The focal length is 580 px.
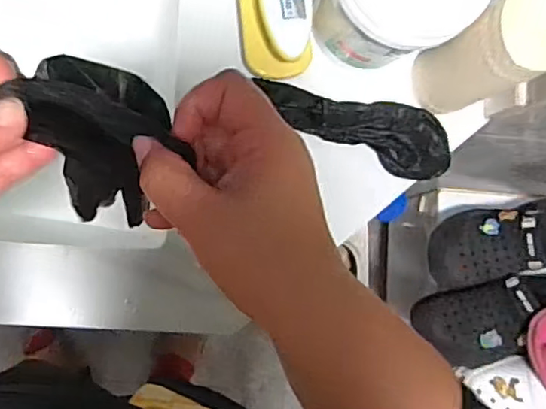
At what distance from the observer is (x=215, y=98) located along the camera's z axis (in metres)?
0.264

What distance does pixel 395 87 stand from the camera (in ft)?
2.115

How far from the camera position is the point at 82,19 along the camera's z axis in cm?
60.1

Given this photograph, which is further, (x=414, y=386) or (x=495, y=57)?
(x=495, y=57)

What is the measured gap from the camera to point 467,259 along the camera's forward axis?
0.975m

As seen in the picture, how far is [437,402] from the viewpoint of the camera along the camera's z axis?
0.283 metres

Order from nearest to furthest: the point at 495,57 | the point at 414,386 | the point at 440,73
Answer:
1. the point at 414,386
2. the point at 495,57
3. the point at 440,73

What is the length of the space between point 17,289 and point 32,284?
0.014m

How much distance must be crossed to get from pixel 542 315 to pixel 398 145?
0.466 meters

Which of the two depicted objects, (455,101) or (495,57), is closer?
(495,57)

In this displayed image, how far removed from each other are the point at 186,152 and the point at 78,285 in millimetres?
336

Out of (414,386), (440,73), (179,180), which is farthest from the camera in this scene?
(440,73)

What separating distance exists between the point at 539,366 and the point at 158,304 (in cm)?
62.7

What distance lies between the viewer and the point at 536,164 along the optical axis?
924 millimetres

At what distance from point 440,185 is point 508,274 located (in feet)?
0.754

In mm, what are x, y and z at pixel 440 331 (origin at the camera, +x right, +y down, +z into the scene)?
(248, 195, 953)

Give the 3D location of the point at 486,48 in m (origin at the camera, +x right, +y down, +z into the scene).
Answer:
(0.172, -0.130, 0.525)

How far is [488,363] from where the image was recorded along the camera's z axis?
96.8 cm

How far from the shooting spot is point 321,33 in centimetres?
60.3

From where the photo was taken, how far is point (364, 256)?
45.33 inches

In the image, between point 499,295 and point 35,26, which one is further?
point 499,295

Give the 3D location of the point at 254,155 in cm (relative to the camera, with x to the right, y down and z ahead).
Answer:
(-0.9, -2.2, 25.9)

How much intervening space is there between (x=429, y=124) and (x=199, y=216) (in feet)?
1.409
